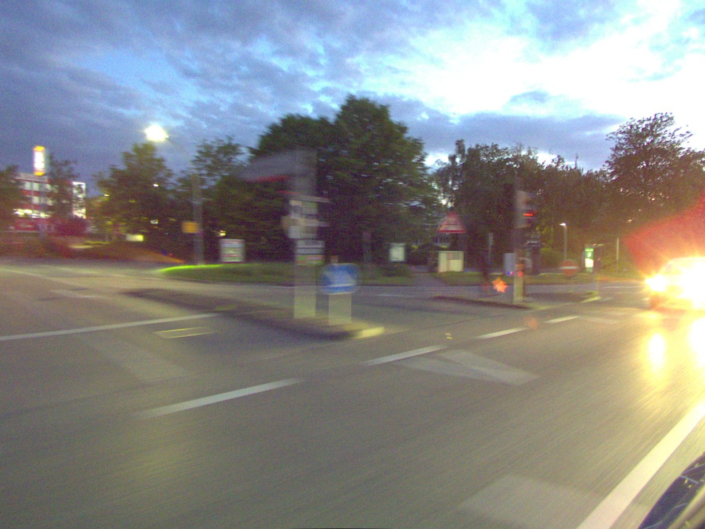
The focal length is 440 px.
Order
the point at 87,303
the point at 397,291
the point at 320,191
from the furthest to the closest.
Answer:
1. the point at 320,191
2. the point at 397,291
3. the point at 87,303

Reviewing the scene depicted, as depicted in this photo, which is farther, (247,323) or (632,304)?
(632,304)

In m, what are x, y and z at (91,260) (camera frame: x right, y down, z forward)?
(-22.74, -0.31, 37.57)

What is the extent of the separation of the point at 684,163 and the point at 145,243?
57.5 m

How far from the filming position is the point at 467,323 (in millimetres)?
10058

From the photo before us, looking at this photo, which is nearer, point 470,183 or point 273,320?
point 273,320

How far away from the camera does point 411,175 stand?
105 ft

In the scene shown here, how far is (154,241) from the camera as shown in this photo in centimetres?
4238

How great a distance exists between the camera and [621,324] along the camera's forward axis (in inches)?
382

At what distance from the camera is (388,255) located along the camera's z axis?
106ft

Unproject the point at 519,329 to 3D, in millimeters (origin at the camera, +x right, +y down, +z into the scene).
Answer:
(3459, 1298, 9202)

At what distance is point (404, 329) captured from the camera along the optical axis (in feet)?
30.0

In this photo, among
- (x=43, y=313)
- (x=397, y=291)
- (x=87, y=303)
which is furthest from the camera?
(x=397, y=291)

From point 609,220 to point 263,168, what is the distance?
5649 cm

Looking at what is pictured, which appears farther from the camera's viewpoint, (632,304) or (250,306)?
(632,304)

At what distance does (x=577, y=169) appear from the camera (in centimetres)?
7343

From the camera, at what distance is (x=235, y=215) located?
28798mm

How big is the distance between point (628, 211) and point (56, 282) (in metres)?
56.0

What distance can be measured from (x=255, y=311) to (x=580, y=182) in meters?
72.7

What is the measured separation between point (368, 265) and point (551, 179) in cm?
4097

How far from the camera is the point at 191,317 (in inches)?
417

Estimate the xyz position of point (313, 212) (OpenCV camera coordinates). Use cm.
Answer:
(-290, -366, 3190)

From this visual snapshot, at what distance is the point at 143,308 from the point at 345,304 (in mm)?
5847
